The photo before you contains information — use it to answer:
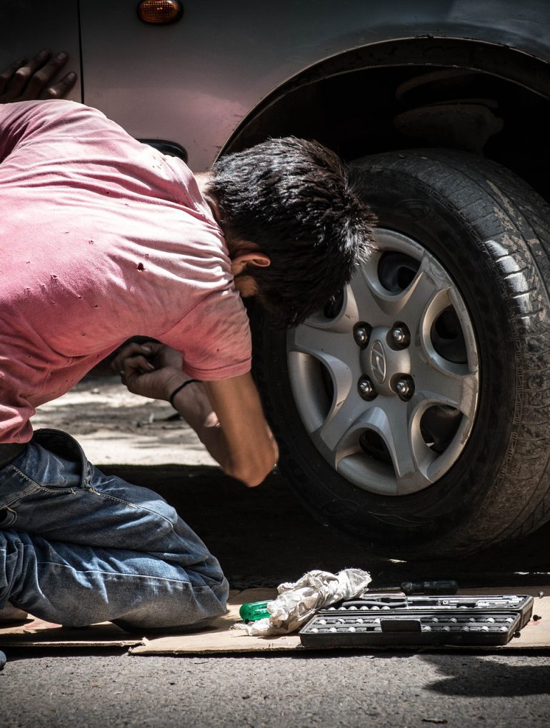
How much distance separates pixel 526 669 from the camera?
3617 mm

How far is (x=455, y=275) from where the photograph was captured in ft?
16.0

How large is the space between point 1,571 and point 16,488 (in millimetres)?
171

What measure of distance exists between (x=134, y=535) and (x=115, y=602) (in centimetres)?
17

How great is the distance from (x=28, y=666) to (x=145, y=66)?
190 cm

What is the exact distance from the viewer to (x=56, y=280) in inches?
139

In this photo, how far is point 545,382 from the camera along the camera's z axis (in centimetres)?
460

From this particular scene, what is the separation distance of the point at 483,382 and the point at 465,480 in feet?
0.84

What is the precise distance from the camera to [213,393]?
4.13 meters

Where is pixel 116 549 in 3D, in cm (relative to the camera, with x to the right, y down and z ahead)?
(-35, 41, 426)

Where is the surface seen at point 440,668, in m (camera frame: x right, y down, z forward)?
(0.31, 0.57, 3.65)

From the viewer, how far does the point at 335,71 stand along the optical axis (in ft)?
16.8

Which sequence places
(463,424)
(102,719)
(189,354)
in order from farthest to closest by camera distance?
(463,424) > (189,354) > (102,719)

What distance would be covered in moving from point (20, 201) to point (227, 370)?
59cm

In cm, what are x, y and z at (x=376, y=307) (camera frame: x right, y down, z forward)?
(27, -15, 525)

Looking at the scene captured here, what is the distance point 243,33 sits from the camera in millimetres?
5086

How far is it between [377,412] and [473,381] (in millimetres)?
516

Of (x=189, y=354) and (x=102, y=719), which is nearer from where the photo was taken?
(x=102, y=719)

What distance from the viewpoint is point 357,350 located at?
5348 mm

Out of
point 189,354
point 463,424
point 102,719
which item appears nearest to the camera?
point 102,719

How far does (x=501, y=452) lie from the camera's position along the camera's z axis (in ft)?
15.3

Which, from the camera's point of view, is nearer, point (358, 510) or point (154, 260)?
point (154, 260)

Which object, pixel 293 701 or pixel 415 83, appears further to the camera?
pixel 415 83
